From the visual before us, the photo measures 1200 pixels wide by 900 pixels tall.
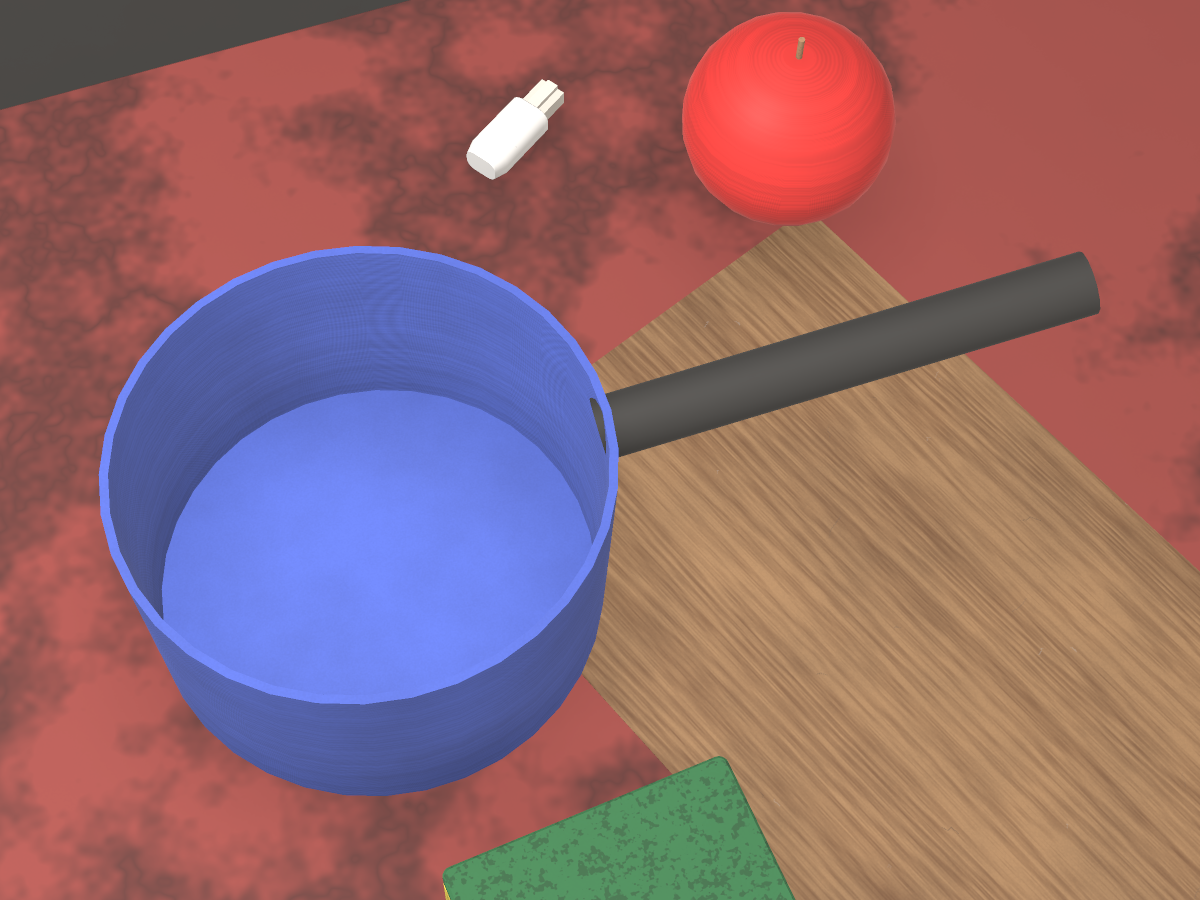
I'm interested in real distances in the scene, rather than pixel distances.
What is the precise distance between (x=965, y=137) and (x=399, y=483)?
0.932 feet

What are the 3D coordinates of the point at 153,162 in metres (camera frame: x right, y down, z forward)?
(-0.184, -0.118, 0.844)

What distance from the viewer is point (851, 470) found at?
0.784 m

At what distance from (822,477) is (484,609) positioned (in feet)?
0.459

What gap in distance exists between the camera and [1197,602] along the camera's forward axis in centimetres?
76.1

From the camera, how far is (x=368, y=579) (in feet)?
2.469

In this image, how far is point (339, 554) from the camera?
0.757 meters

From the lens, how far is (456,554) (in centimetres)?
75.8

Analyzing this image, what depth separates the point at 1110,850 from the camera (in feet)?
2.346

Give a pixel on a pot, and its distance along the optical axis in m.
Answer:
[427, 494], 0.770 m

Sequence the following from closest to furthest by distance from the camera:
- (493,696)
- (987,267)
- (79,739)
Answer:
(493,696)
(79,739)
(987,267)

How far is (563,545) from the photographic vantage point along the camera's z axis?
0.761 metres

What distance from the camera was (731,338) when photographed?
0.810m

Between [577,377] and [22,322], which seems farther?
[22,322]

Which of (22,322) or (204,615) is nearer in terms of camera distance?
(204,615)

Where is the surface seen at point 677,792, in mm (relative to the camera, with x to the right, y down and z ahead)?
(26, 115, 691)

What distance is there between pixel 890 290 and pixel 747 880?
26.1 centimetres

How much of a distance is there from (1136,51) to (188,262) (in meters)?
0.413
